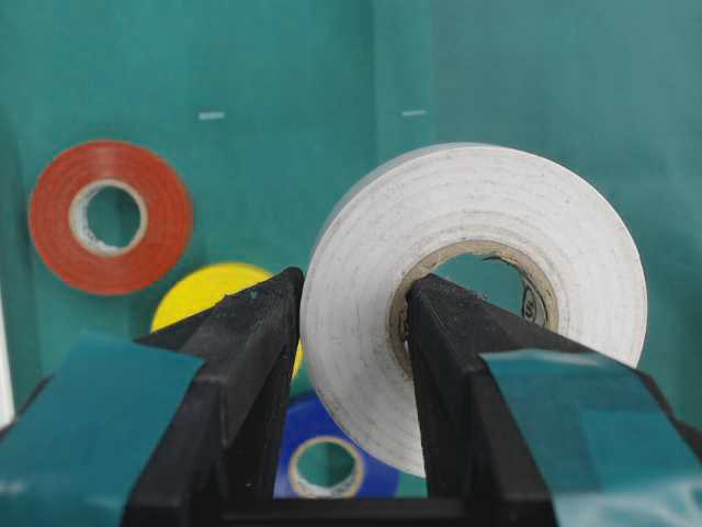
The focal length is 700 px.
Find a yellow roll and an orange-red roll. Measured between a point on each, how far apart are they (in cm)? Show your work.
Yellow roll: at (208, 290), depth ≈ 34.7 cm
Orange-red roll: at (110, 215), depth ≈ 35.8 cm
Offset in the image plane ≈ 6.5 cm
Depth offset = 35.8 − 34.7 = 1.1 cm
Straight-line distance = √(offset in the image plane² + depth offset²) = √(6.5² + 1.1²) = 6.6 cm
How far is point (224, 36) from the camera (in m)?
0.355
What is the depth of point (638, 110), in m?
0.383
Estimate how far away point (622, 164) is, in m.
0.386
